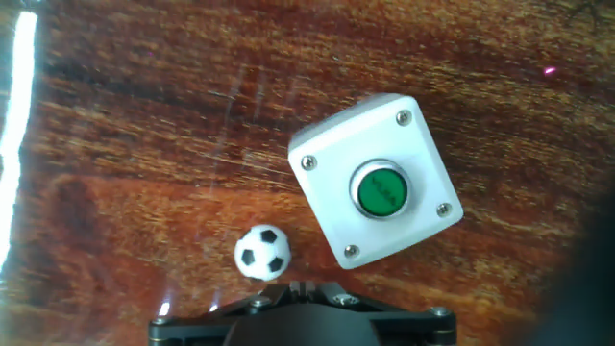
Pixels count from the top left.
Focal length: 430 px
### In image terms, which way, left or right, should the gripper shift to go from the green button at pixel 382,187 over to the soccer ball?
left

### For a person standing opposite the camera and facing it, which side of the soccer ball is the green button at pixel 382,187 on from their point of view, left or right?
left

